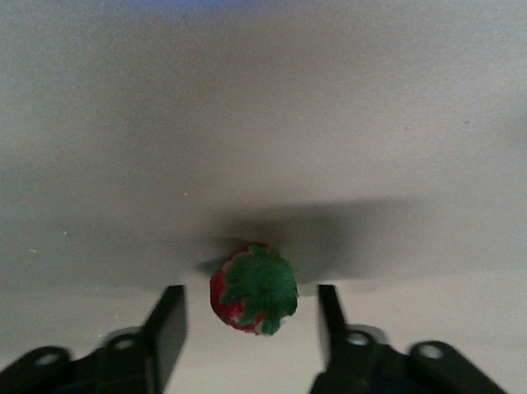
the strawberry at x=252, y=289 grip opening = 30 millimeters
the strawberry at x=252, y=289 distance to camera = 138 millimeters
